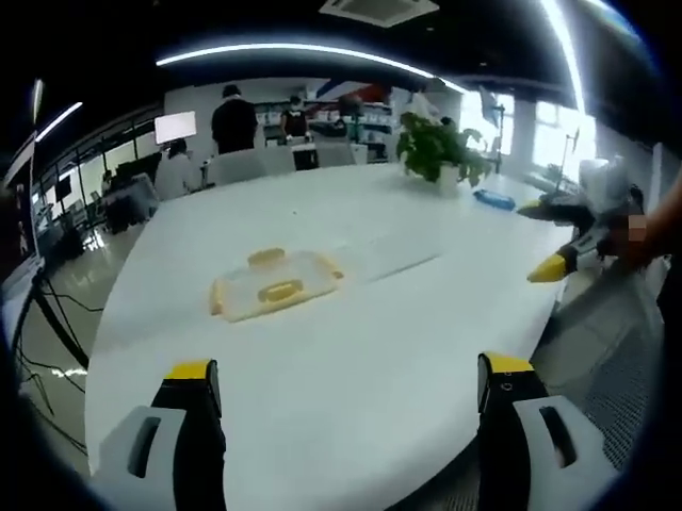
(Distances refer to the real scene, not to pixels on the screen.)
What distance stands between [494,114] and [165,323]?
2749 mm

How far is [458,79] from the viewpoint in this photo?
3.650 m

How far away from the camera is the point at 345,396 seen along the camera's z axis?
0.185 meters

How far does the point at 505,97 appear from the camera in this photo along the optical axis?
3121 millimetres

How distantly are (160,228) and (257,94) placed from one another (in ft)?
15.379

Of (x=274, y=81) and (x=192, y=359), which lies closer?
(x=192, y=359)

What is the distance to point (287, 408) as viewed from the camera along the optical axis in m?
0.170

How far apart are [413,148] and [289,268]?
0.668 m

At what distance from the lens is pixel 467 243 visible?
45.0cm

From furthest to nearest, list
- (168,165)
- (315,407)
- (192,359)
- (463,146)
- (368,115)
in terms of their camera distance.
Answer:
(368,115), (168,165), (463,146), (192,359), (315,407)

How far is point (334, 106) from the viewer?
14.944 ft

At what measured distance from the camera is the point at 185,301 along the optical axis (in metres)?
0.280

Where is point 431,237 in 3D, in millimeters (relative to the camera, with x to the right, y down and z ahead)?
(179, -38, 466)

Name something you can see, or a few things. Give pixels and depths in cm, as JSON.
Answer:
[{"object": "blue packet", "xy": [492, 199], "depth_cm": 71.7}, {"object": "potted plant", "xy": [437, 149], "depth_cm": 67.1}, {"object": "white table", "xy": [352, 351], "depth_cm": 23.2}]

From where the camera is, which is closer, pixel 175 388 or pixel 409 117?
pixel 175 388

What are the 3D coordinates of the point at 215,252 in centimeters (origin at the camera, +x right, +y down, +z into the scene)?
(-26.9, -0.5, 40.3)

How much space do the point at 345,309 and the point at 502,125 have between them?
8.308 feet

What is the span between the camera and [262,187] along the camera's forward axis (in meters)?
0.852
